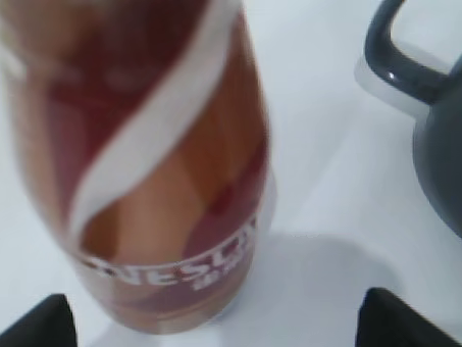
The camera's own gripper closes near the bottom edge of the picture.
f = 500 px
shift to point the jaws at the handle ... right: 8.3 centimetres; up: 4.4 centimetres
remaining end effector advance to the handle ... 13.9 centimetres
